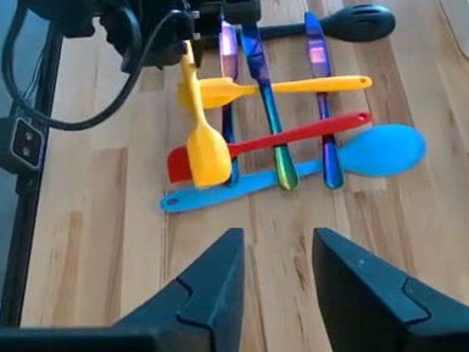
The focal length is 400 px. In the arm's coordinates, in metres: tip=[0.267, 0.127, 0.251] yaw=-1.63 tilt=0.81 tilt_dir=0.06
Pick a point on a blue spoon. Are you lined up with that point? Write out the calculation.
Blue spoon: pixel (383, 151)
Going straight down, the gripper lands at: (295, 322)
Error right in the picture ≈ 0.096 m
Error up in the picture ≈ 0.161 m
Picture right, in the arm's axes = (cos(yaw), sin(yaw)) = (cos(-1.63), sin(-1.63)) = (-0.059, -0.998)
Picture up, in the arm's axes = (-sin(yaw), cos(yaw)) = (0.998, -0.059)
Move = error right * picture right + error up * picture up = 0.096 * (-0.059, -0.998) + 0.161 * (0.998, -0.059) = (0.155, -0.105) m
Goal = tip + move = (0.267, 0.127) + (0.155, -0.105) = (0.422, 0.022) m
Distance to move = sqrt(0.155^2 + (-0.105)^2) = 0.187 m
Lined up (within 0.02 m)? 0.187 >= 0.02, so no
